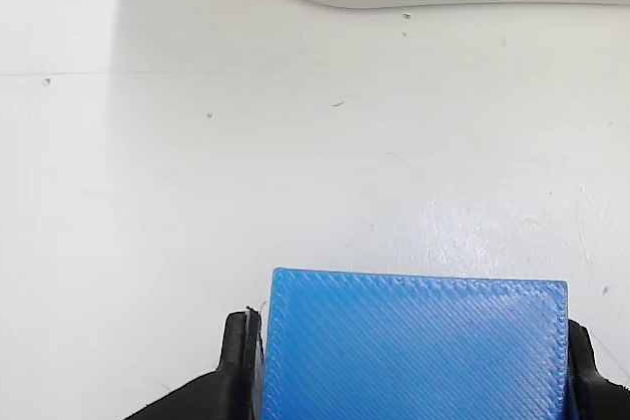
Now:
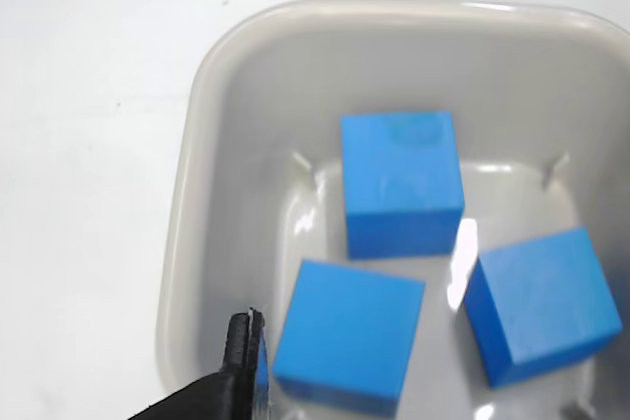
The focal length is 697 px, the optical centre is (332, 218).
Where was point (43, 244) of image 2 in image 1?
out of view
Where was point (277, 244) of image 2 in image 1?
out of view
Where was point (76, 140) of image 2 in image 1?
out of view
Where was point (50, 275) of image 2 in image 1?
out of view
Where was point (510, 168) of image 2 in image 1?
out of view
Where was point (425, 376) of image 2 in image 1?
out of view
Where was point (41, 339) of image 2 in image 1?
out of view
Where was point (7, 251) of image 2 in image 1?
out of view
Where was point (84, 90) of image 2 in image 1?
out of view
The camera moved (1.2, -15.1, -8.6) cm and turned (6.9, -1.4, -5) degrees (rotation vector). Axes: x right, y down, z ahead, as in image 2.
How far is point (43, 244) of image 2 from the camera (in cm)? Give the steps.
In image 1: out of view, so can't triangulate
Depth by eye ~ 36.3 cm
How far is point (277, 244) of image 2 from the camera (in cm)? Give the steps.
In image 1: out of view, so can't triangulate
Depth by eye ~ 34.4 cm
